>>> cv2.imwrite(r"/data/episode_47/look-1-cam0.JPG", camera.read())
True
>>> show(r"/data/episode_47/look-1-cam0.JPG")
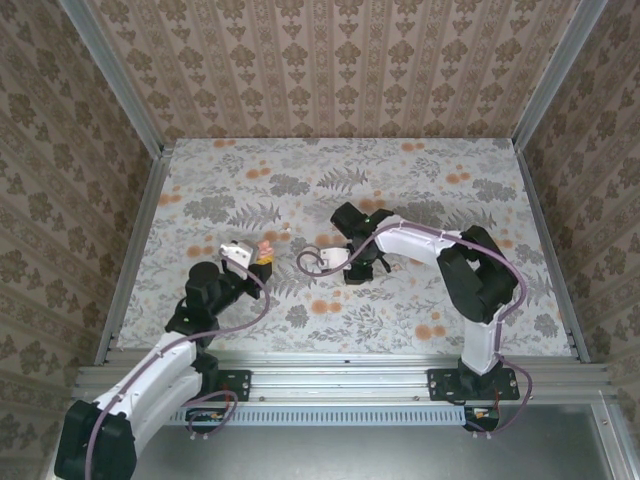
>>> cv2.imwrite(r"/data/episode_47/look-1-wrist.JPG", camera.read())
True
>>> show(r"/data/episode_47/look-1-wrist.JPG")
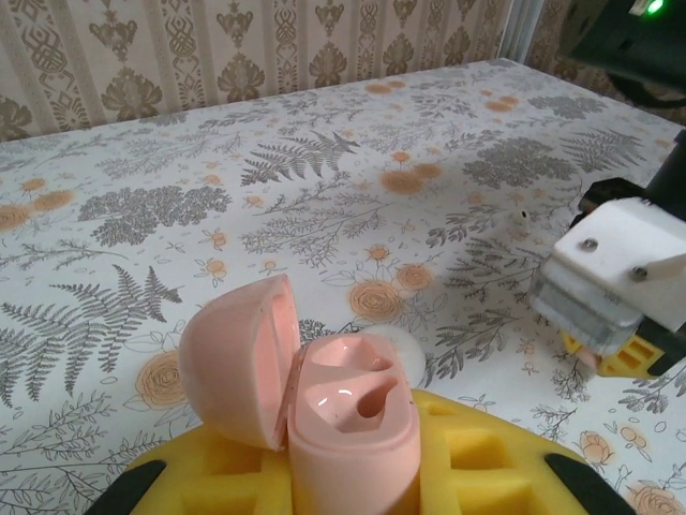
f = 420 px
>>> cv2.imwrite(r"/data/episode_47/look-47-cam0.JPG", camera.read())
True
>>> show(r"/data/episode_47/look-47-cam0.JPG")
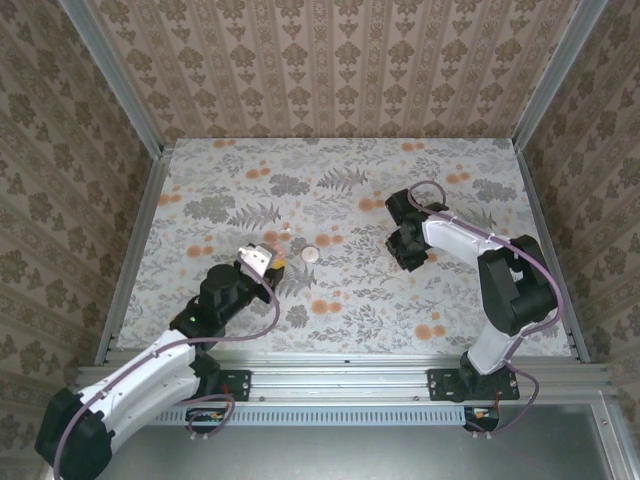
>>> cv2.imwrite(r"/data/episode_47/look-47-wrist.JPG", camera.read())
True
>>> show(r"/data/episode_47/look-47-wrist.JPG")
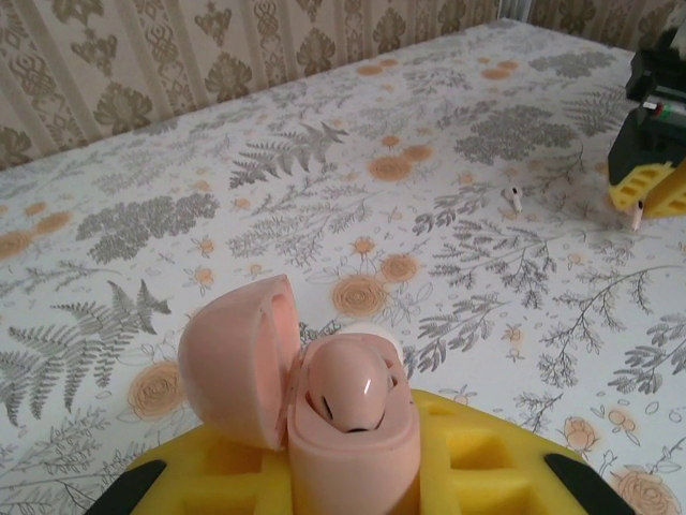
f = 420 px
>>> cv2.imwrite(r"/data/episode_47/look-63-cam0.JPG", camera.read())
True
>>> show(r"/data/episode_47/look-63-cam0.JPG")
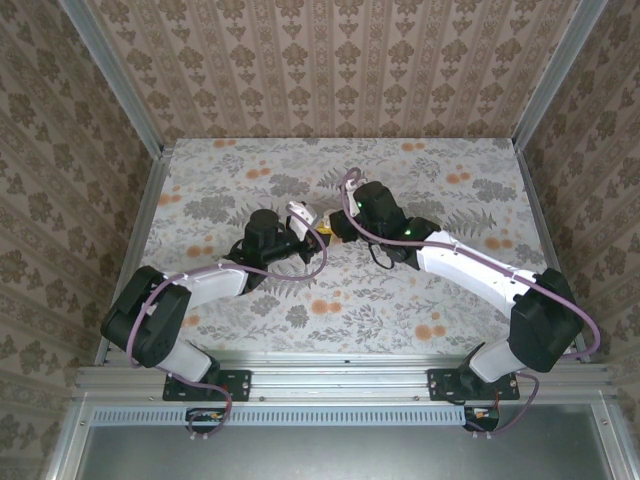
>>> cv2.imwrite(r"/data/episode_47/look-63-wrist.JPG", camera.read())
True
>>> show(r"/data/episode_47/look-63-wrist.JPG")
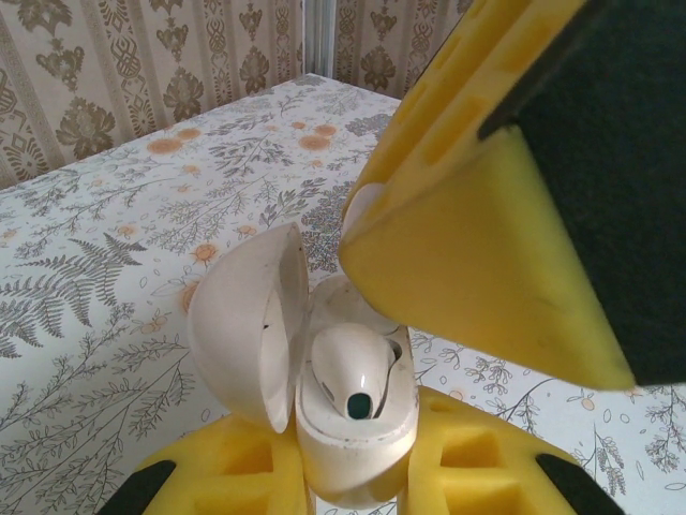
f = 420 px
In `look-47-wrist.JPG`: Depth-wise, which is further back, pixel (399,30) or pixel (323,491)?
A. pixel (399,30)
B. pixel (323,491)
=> A.
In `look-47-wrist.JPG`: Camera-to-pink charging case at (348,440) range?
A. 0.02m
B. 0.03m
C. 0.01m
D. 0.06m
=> D.
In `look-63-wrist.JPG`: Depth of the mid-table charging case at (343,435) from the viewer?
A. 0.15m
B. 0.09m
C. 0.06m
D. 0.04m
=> C.
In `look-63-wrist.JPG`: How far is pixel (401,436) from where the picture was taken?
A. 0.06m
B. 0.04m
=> A.
